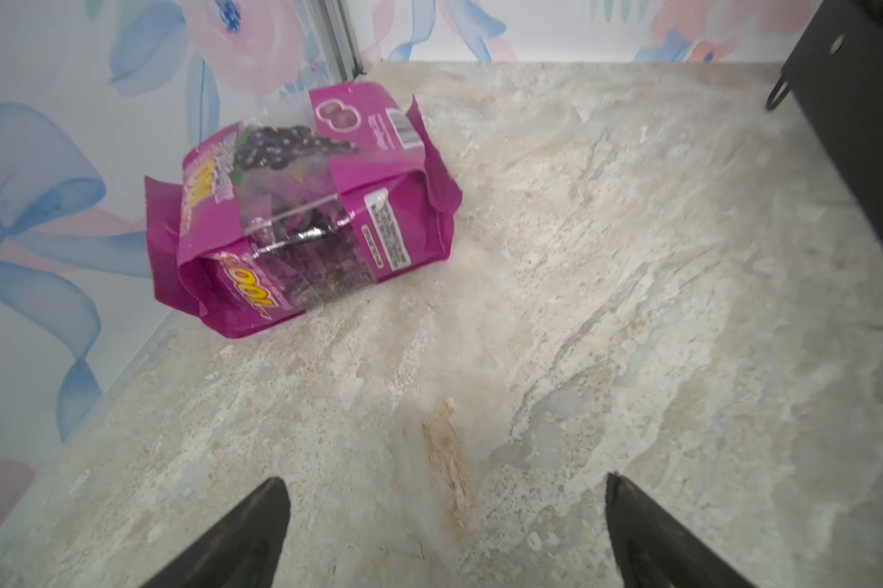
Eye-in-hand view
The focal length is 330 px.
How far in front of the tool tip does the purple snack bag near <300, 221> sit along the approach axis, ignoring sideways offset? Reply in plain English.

Along the tool axis, the purple snack bag near <300, 221> sits beyond the tool tip by 0.105 m.

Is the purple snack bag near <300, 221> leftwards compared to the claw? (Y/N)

Y

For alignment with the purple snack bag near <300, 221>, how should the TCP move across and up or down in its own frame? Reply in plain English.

The alignment correction needed for the purple snack bag near <300, 221> in the gripper's frame is 0.075 m left and 0.046 m up.

